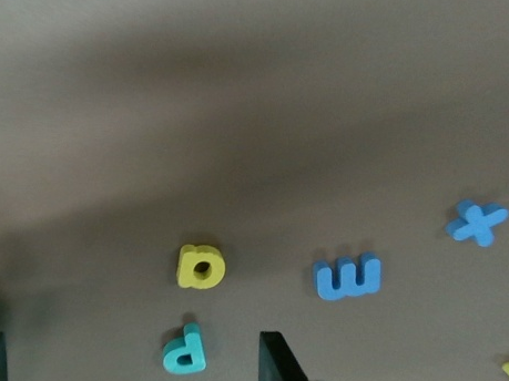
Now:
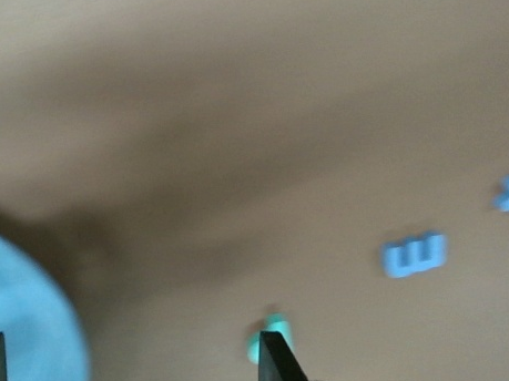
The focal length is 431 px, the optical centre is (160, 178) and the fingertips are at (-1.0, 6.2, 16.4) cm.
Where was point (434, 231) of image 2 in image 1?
[375, 254]
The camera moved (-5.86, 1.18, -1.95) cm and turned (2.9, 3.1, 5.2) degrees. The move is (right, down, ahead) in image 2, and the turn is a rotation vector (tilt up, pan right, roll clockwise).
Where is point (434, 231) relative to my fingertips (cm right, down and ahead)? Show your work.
Match in image 1: (375, 254)
Lens distortion: small
Corrected for the turn = (375, 254) rotated by (-2.9, -3.1, -5.2) degrees = (355, 256)
Shift in x = 355 − 434 = -79 px
Pixels from centre = 355 − 160 = 195 px
Depth = (focal length × move right − pixels from centre × move ahead) / shift = (431 × (-5.86) − 195 × (-1.95)) / (-79) = (-2525.66 − (-380.25)) / (-79) = -2145.41 / (-79) = 27.2 cm
Right of the camera ≈ 17.5 cm
Down from the camera ≈ 3.4 cm
Offset = (right, down, depth) − fingertips = (17.5, 3.4, 27.2) − (-1.0, 6.2, 16.4) = (18.5, -2.8, 10.8) cm
Between the fingers? no
